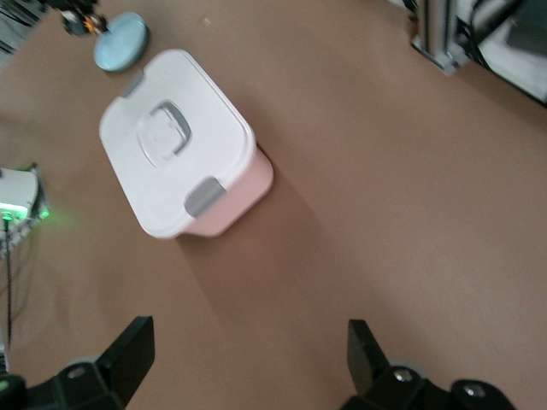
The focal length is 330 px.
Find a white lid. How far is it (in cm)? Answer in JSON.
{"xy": [179, 144], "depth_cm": 53.6}
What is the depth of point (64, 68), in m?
1.074
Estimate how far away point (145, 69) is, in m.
0.620
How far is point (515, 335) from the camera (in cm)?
42.3
